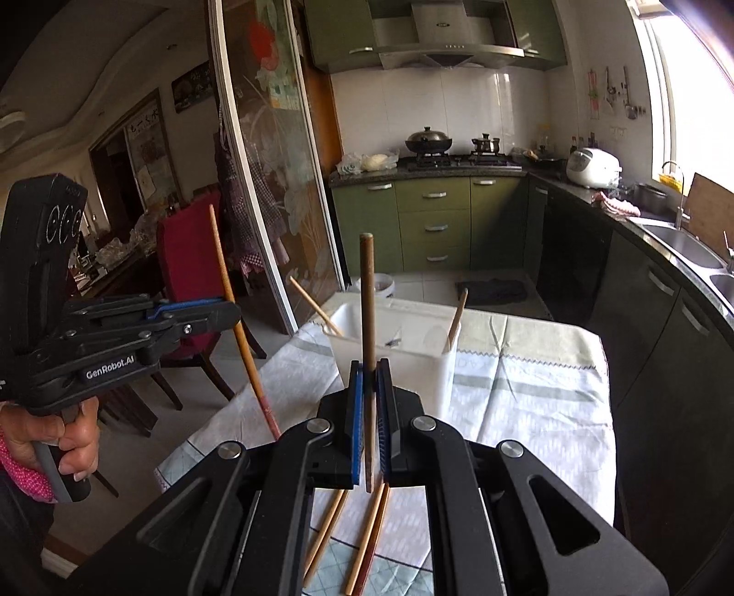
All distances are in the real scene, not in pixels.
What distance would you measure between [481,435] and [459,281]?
1.727 metres

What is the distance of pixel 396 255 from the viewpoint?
6.290 ft

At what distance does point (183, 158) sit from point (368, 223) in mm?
2132

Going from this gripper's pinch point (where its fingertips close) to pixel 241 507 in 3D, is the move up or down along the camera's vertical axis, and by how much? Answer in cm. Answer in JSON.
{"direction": "down", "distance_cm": 1.9}

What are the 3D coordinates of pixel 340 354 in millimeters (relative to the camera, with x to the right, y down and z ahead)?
(-28, 59, 320)

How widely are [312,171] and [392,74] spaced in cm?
108.9

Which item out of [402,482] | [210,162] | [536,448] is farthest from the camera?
[210,162]

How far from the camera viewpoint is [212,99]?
180.1cm

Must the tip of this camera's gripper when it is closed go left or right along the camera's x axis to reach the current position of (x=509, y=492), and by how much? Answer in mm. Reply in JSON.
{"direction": "right", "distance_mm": 35}

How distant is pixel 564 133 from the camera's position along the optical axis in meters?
1.385

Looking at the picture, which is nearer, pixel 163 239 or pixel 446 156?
pixel 163 239

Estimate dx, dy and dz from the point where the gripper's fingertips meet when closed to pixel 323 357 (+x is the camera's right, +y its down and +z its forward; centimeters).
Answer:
(-7.7, 6.3, 37.5)

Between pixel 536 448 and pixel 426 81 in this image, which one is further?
pixel 426 81

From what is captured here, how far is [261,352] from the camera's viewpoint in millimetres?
1576

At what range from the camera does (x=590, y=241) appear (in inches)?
34.68

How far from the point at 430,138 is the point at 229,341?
1.913 m

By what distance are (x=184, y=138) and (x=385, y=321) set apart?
300.5 cm

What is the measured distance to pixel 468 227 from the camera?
170.9cm

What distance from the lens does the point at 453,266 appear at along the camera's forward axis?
1.898 metres

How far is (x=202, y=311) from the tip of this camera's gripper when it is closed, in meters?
0.105

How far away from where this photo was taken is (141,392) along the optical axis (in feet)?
4.794

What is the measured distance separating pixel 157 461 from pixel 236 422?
1.264 metres

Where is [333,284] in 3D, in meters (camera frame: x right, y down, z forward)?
(-0.204, -0.120, 1.840)

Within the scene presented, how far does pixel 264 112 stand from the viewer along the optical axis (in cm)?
92.4

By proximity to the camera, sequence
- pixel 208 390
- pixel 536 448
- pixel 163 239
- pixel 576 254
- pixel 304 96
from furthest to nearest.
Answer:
pixel 208 390 > pixel 304 96 > pixel 576 254 > pixel 163 239 > pixel 536 448

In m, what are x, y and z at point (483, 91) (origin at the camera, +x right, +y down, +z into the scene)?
(0.901, -1.607, 1.566)
